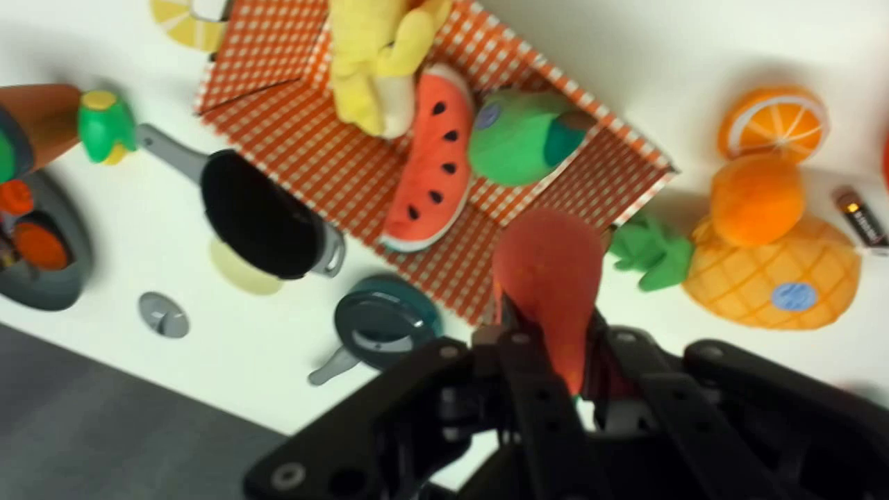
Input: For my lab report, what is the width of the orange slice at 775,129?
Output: approx. 37 mm
